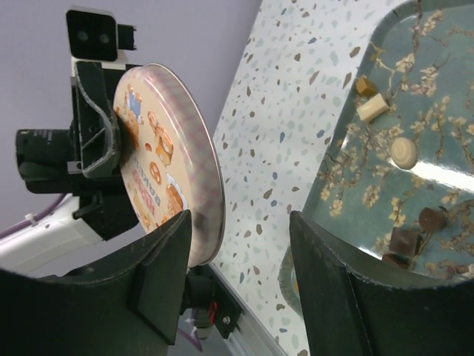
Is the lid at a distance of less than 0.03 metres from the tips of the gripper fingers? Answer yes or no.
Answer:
No
